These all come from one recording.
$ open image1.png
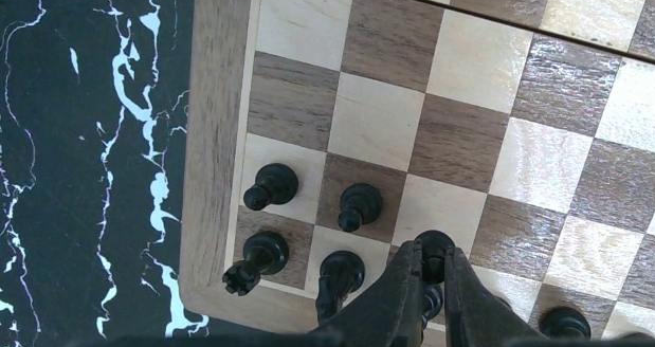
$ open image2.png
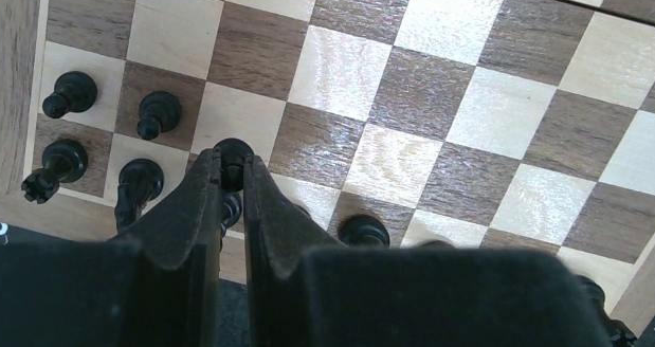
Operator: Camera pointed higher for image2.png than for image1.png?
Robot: no
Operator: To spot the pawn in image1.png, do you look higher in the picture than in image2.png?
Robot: no
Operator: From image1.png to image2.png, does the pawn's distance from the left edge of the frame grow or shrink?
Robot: shrink
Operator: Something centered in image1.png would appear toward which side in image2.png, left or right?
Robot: left
